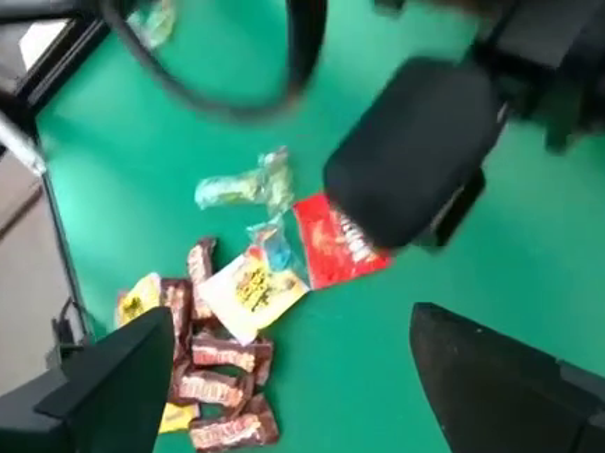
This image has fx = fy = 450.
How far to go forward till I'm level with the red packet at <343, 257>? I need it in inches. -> 10.8
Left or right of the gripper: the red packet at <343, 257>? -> right
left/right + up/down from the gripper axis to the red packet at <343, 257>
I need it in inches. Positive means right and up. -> 2.8, -3.5
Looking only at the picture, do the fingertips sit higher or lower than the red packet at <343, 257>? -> lower
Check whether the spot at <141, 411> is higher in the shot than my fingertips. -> no
